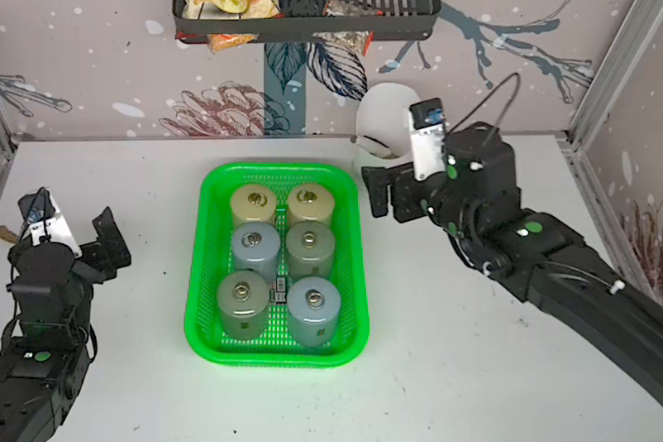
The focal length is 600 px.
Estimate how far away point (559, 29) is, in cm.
111.2
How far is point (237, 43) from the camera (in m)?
0.91
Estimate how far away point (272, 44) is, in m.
1.14
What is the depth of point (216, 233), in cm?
106.5
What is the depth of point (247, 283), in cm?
90.5
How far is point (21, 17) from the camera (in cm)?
107.7
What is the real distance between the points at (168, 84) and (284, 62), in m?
0.24
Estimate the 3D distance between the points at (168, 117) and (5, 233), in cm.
38.4
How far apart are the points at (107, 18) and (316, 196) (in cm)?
49.3
